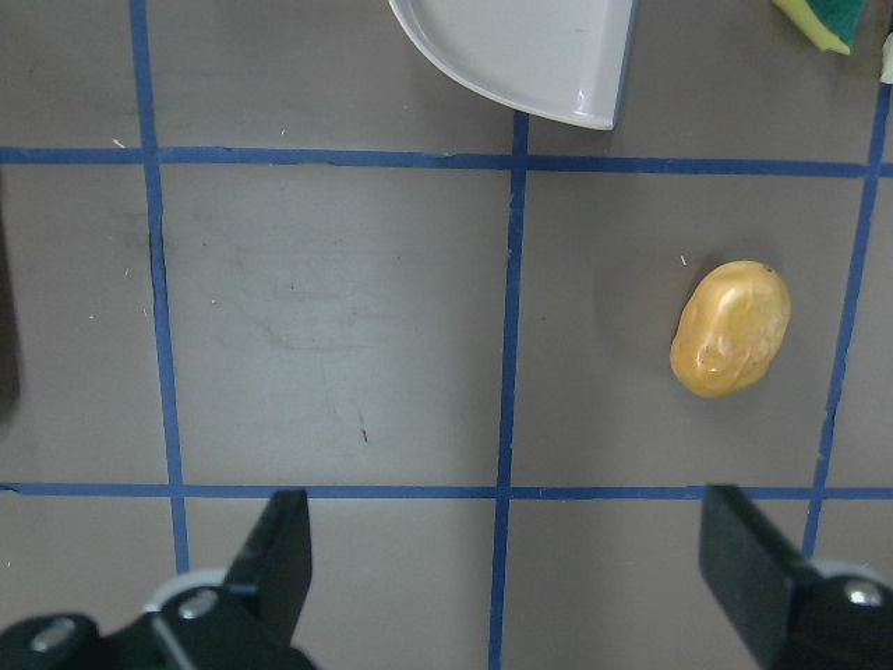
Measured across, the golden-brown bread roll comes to 63 millimeters.
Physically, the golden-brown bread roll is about 92 millimeters in length.
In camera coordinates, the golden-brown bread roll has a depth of 408 millimeters.
